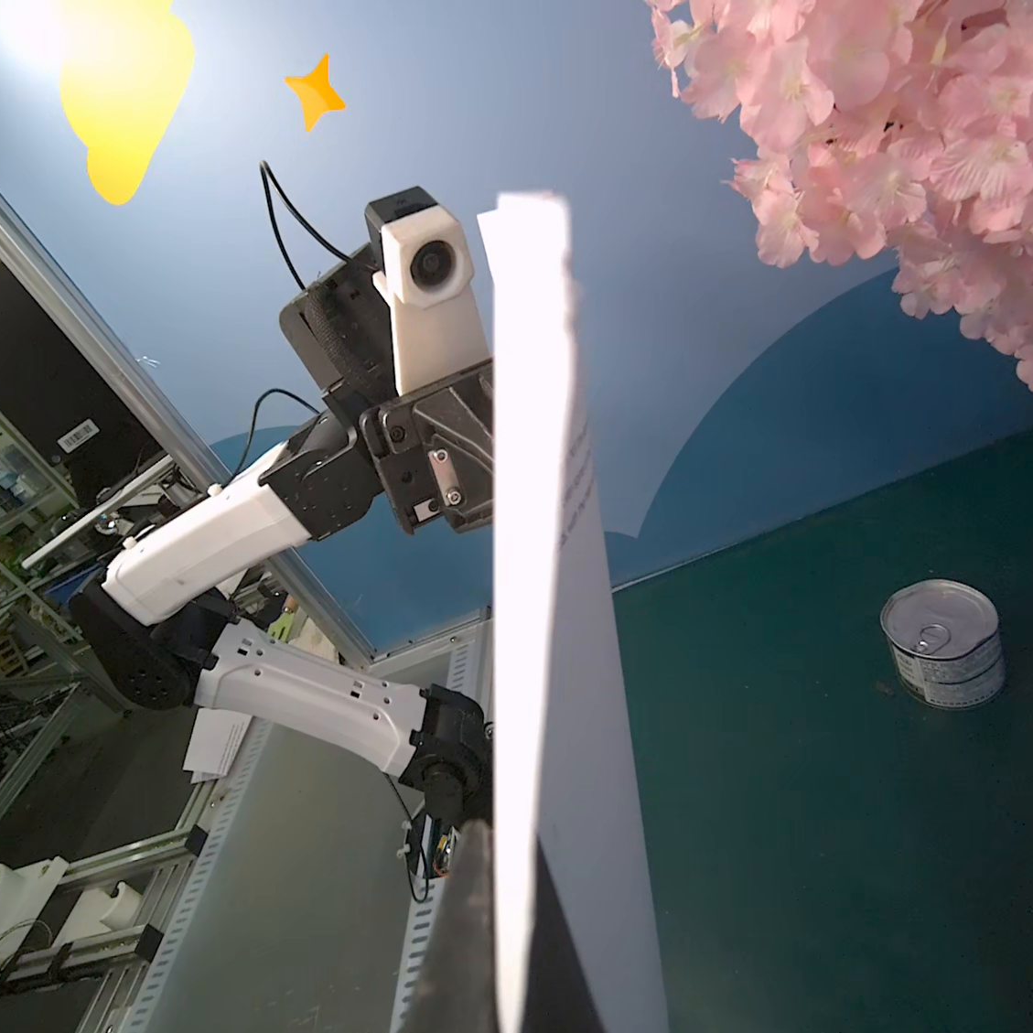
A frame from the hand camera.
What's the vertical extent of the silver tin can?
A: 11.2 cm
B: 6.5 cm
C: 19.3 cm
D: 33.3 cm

B: 6.5 cm

